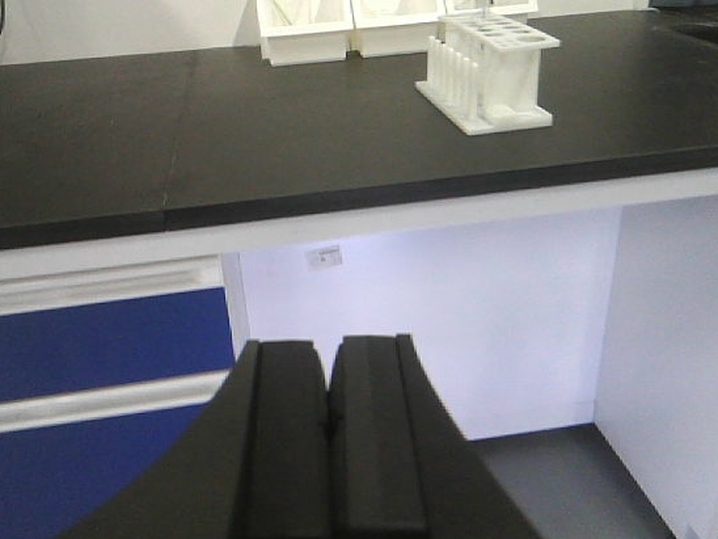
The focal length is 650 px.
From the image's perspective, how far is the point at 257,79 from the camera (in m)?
0.991

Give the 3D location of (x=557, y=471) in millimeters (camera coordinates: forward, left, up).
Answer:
(1293, -378, -384)

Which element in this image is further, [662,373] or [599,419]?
[599,419]

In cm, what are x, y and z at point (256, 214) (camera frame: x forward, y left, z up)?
(61.0, 9.8, 5.3)

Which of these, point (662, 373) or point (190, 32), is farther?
point (190, 32)

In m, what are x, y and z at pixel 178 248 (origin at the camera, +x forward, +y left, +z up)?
(0.622, 0.176, 0.020)

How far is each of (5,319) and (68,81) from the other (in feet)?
1.815

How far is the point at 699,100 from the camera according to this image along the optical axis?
0.793 m

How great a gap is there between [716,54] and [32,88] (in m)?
1.065

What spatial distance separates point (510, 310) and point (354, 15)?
588mm

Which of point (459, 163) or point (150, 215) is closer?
point (150, 215)

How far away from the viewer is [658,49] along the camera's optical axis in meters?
1.021

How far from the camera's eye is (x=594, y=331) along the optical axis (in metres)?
1.254

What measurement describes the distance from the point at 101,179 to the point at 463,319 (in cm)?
72.0

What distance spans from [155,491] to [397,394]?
0.040m

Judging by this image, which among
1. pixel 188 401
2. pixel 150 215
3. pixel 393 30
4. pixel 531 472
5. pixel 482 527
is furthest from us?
pixel 531 472

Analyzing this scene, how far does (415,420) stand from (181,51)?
1.250 m

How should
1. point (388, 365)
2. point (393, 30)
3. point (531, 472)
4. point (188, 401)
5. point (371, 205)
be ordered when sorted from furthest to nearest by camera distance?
point (531, 472) → point (393, 30) → point (188, 401) → point (371, 205) → point (388, 365)

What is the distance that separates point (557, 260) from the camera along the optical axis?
1161 millimetres

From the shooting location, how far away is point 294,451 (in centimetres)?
9.4

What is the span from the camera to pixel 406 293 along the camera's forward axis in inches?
44.74

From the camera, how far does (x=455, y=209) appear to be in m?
0.653

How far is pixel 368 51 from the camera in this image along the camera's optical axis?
1080 mm
